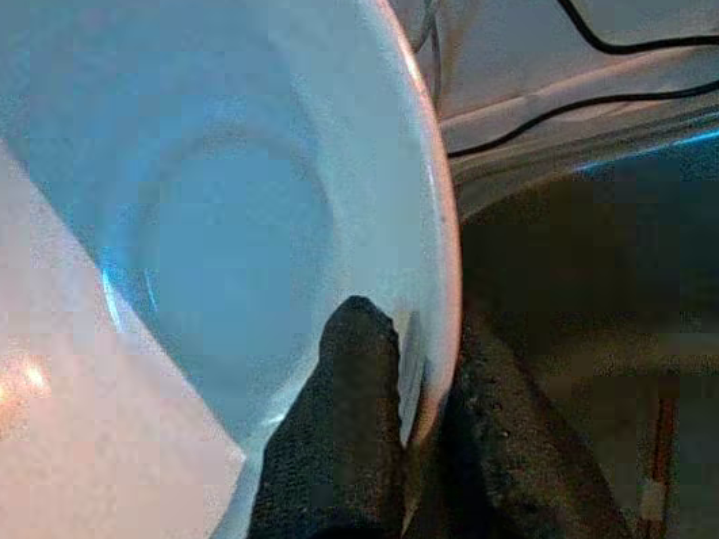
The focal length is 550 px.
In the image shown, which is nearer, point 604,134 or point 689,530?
point 689,530

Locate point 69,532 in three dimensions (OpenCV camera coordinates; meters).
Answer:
(-0.077, 0.070, 0.144)

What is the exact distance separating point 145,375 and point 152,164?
2.38 inches

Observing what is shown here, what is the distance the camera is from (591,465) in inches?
2.54

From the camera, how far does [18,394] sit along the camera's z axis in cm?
15.7

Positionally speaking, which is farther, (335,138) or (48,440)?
(48,440)

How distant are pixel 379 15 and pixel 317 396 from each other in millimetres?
49

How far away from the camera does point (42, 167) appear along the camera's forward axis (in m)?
0.151

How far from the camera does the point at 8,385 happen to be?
0.157m

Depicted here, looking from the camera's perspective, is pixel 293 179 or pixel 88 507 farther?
pixel 88 507

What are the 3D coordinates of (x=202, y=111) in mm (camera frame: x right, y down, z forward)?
(-38, -38, 133)

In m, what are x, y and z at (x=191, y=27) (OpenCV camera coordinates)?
(-0.036, -0.052, 0.118)

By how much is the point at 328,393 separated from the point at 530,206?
0.360 metres

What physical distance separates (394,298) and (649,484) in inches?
12.78

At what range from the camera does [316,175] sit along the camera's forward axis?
0.397ft

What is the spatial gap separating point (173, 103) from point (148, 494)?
10.3cm

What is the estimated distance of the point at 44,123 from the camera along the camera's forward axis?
14.5cm

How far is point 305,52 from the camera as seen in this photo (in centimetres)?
9.8

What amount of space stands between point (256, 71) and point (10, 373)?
0.114 metres

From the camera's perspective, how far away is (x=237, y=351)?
0.479 feet

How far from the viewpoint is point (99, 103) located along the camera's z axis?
0.463 feet

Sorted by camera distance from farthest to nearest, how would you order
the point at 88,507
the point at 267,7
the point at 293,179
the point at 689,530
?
1. the point at 689,530
2. the point at 88,507
3. the point at 293,179
4. the point at 267,7

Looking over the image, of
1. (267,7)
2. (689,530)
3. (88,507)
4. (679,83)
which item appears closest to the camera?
(267,7)
